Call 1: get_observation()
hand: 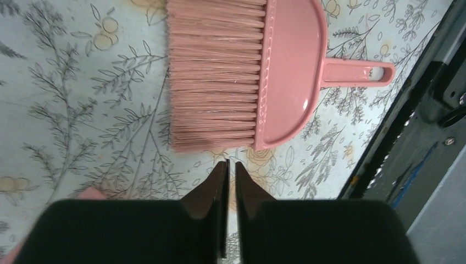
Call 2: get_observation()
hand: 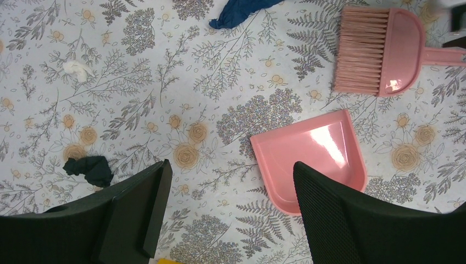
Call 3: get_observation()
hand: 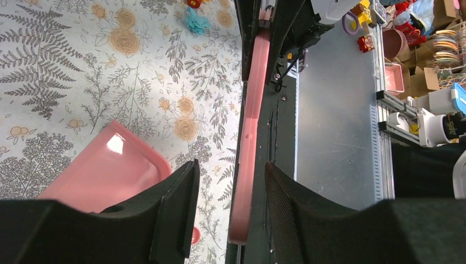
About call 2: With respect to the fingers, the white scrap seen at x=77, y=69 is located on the left.
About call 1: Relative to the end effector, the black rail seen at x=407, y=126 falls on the right.
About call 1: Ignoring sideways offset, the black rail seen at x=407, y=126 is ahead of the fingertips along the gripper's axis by 0.084 m.
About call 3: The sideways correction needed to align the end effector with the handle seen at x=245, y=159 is 0.009 m right.
